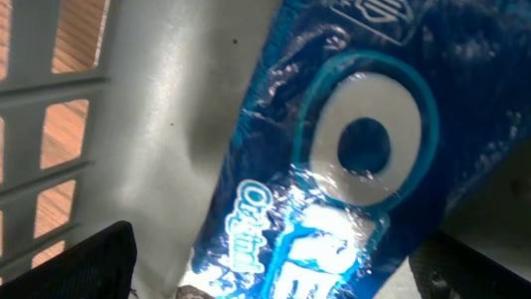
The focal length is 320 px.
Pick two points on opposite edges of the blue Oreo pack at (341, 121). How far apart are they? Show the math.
Real size ≈ 5.0 cm
Edge pixels: (249, 89), (487, 172)
Size in pixels = √((487 - 249)² + (172 - 89)²) = 252 px
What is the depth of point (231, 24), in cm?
8.7
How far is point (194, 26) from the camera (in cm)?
9.0
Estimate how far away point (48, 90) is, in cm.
8.6
